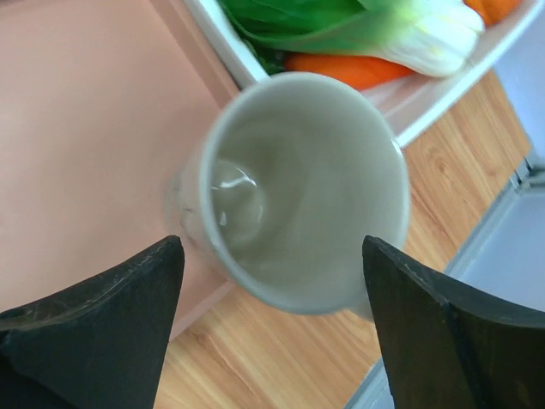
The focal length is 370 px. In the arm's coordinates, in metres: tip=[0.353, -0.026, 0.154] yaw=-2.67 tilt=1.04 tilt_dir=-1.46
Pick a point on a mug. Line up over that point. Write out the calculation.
Mug: at (291, 184)
Where the gripper would land: (180, 240)
Offset right in the image ≈ 0.046 m
Offset up in the image ≈ 0.034 m
Image right, in the arm's axes = (cos(yaw), sin(yaw)) = (cos(-2.67), sin(-2.67)) = (-0.891, -0.454)
Image up, in the arm's axes = (-sin(yaw), cos(yaw)) = (0.454, -0.891)
Move = offset right * image right + offset up * image up = 0.046 * (-0.891, -0.454) + 0.034 * (0.454, -0.891) = (-0.026, -0.051) m
Goal = tip + move = (0.353, -0.026) + (-0.026, -0.051) = (0.327, -0.077) m
Length of the move = sqrt((-0.026)^2 + (-0.051)^2) = 0.057 m
Already lined up (within 0.02 m)? 0.057 >= 0.02, so no
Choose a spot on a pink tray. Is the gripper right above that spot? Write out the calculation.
Pink tray: at (75, 89)
Where the gripper would land: (180, 240)
Offset right in the image ≈ -0.067 m
Offset up in the image ≈ 0.095 m
Image right, in the arm's axes = (cos(yaw), sin(yaw)) = (cos(-2.67), sin(-2.67)) = (-0.891, -0.454)
Image up, in the arm's axes = (-sin(yaw), cos(yaw)) = (0.454, -0.891)
Move = offset right * image right + offset up * image up = -0.067 * (-0.891, -0.454) + 0.095 * (0.454, -0.891) = (0.103, -0.054) m
Goal = tip + move = (0.353, -0.026) + (0.103, -0.054) = (0.456, -0.080) m
Length of the move = sqrt(0.103^2 + (-0.054)^2) = 0.116 m
Lined up (within 0.02 m)? 0.116 >= 0.02, so no
